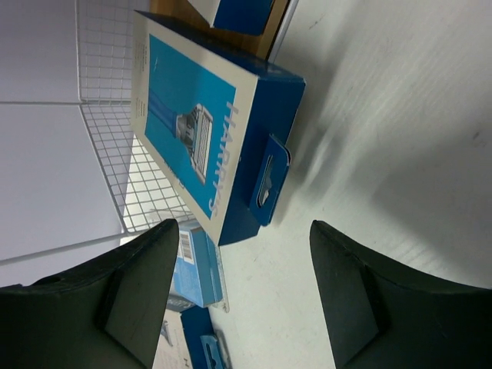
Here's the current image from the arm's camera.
> how far away is the barcode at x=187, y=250 from the gripper's fingertips in x, y and z? use mm and camera axes x right, y forward, z up, measuring from the fingertips.
(-56, 161, -50)
